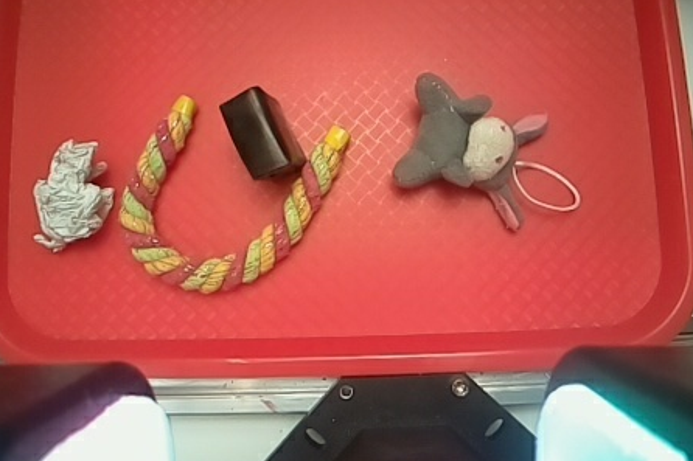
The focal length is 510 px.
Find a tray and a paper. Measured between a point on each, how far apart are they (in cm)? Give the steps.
Tray: at (592, 2), depth: about 30.4 cm
Paper: at (70, 193), depth: about 28.5 cm
Difference across the image: about 32.9 cm
Depth difference = 30.4 - 28.5 = 1.9 cm
Total distance = sqrt(difference across the image^2 + depth difference^2) = sqrt(32.9^2 + 1.9^2) = 33.0 cm
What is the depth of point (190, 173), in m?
0.30
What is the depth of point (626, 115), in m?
0.30
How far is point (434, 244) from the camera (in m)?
0.29
